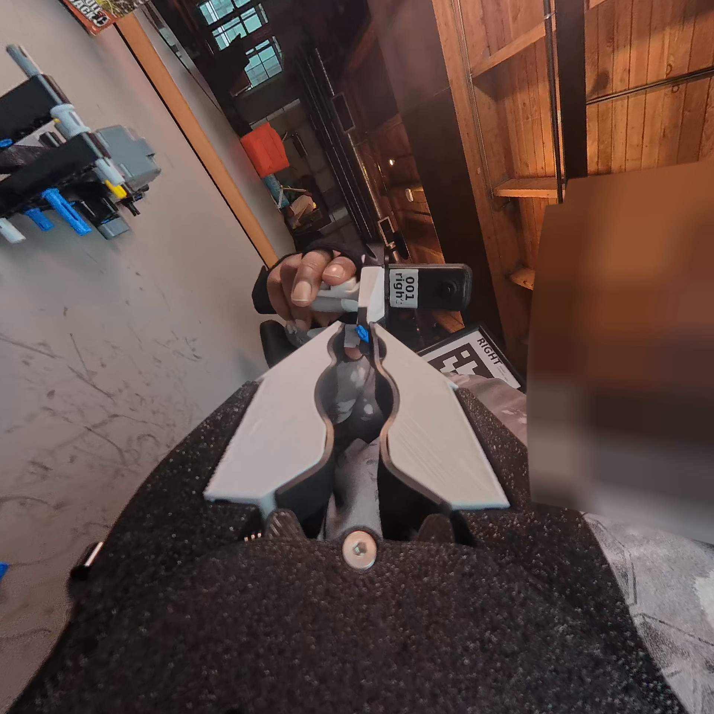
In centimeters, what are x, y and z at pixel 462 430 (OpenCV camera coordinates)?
(2.8, 2.0, 8.0)

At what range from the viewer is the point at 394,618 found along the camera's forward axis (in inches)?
1.73

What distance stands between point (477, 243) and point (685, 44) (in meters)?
2.32

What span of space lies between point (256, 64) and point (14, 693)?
6.10 meters

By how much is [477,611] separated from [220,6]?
5.46 m

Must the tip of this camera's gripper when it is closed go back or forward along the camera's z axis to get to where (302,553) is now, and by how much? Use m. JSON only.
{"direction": "back", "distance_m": 0.102}

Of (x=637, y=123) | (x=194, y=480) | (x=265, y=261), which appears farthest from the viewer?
(x=637, y=123)

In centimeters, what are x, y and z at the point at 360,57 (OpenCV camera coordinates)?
(4.4, -421.4, 420.9)

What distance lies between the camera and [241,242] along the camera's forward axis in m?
0.54

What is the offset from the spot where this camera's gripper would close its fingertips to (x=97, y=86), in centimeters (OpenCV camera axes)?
(-25.2, -24.8, 13.8)

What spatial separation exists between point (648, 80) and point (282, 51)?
14.563 feet

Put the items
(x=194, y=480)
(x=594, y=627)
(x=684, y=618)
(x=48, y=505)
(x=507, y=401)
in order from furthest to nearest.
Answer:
(x=507, y=401) > (x=684, y=618) > (x=48, y=505) > (x=194, y=480) > (x=594, y=627)

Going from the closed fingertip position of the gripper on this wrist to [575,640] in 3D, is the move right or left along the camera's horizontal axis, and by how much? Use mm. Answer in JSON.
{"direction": "right", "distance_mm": 31}

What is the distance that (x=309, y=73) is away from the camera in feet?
15.03

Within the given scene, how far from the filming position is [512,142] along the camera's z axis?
3516 mm

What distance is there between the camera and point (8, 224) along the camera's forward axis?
115 mm

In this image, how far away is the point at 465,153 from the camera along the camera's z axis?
3567 mm

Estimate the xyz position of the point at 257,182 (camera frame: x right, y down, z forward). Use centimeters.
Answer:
(-36.6, -63.9, 109.7)

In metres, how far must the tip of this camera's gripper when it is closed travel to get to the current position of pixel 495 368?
0.76

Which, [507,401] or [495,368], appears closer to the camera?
[507,401]

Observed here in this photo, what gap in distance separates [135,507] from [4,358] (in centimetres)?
9.4

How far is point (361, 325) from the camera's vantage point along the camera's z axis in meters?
0.17

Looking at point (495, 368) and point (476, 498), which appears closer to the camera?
point (476, 498)

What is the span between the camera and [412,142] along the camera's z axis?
13.036 ft

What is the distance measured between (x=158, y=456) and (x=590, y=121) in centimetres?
386.1

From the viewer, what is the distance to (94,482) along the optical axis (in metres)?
0.11

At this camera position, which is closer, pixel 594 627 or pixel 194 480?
pixel 594 627
